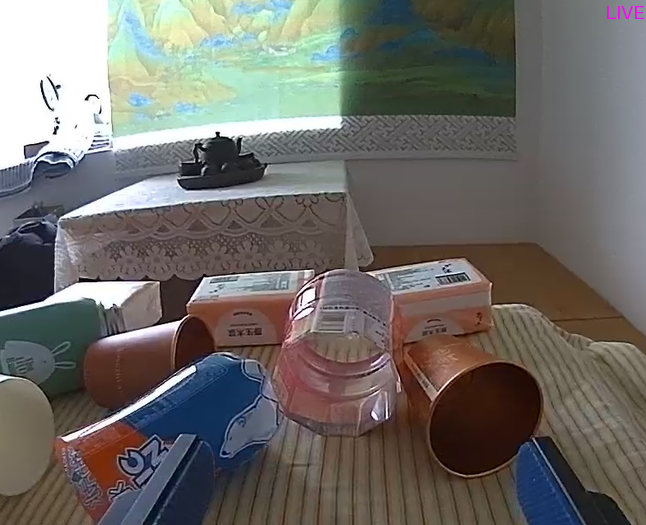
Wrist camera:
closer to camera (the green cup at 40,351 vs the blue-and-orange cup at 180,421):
The blue-and-orange cup
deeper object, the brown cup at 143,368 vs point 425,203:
Point 425,203
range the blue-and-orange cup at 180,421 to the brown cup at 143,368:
90 millimetres
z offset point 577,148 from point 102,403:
1076 millimetres
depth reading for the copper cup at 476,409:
302 millimetres
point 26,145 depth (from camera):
1886 millimetres
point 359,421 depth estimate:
314 millimetres
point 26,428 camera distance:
273 millimetres
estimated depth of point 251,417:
272 millimetres
